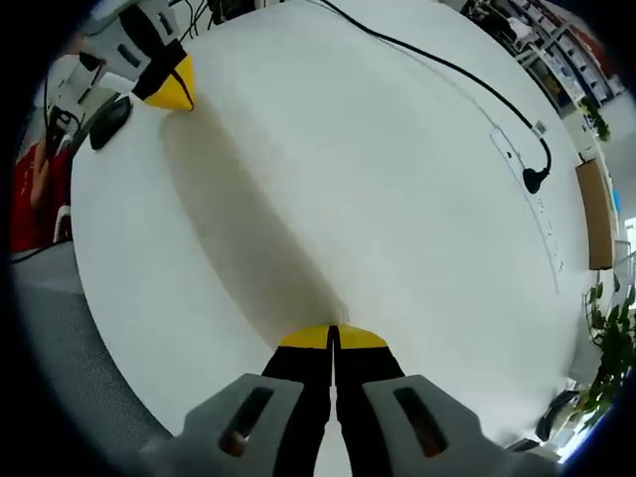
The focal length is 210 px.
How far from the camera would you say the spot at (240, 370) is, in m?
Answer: It's roughly 0.135 meters from the lens.
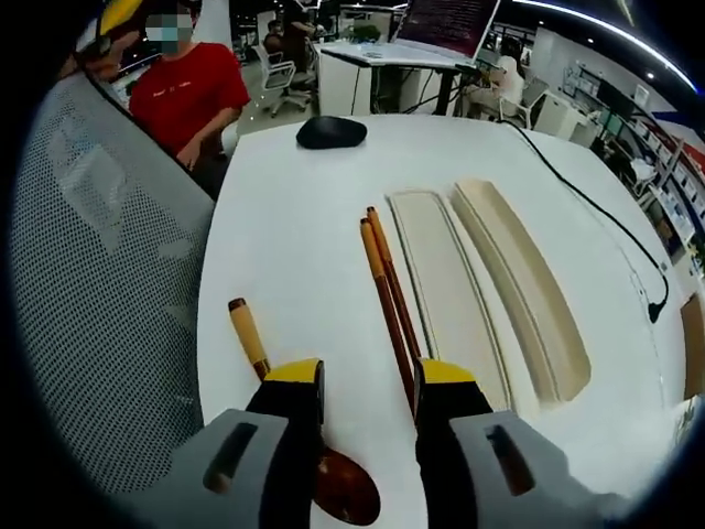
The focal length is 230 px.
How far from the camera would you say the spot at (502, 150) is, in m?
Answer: It's roughly 0.337 meters from the lens.
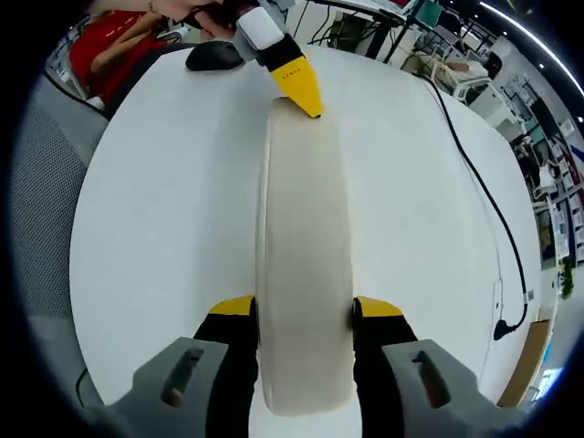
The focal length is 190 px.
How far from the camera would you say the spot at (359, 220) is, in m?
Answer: It's roughly 0.156 meters from the lens.
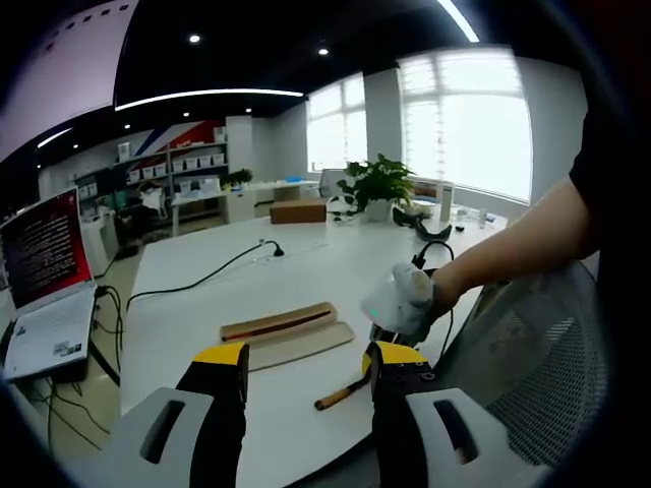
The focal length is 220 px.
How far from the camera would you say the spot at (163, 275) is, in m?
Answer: It's roughly 0.609 meters from the lens.
